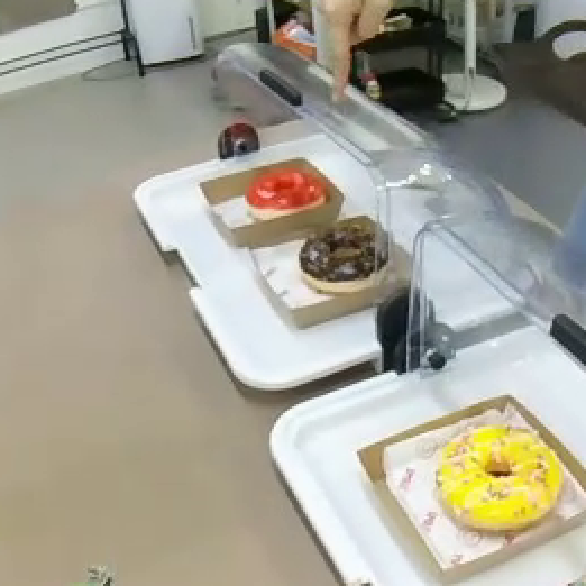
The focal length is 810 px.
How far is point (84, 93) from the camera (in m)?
4.00
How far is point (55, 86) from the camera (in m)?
4.15
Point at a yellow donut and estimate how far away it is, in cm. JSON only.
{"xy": [501, 477], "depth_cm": 58.1}
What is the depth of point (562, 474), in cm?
58.6
